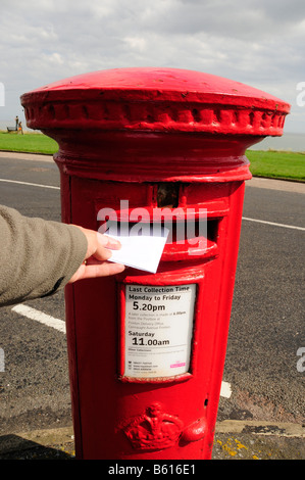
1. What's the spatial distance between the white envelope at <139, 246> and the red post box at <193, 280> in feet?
0.5
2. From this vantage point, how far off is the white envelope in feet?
4.1
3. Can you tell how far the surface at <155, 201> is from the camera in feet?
4.0
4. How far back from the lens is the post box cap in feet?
3.6
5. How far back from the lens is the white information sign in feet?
4.4
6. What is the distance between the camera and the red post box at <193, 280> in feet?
4.3
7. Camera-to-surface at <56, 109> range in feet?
3.9
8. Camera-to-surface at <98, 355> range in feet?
4.6
